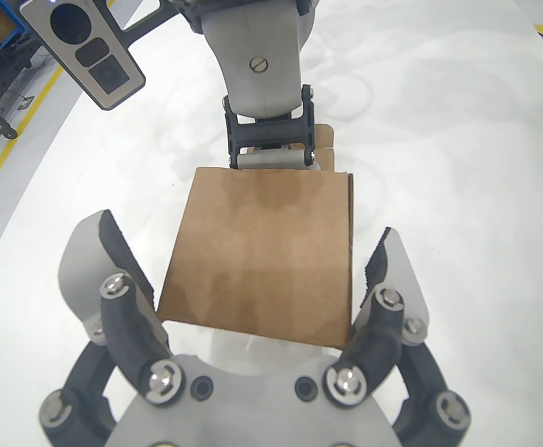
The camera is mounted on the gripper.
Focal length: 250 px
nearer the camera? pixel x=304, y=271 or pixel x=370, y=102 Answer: pixel x=304, y=271
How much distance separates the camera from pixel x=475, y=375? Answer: 5.7 inches
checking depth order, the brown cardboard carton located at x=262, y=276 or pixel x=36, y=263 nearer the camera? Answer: the brown cardboard carton located at x=262, y=276
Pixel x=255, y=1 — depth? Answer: 3.1 inches
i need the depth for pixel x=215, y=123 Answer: 10.1 inches
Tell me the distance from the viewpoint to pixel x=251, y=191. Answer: 4.7 inches
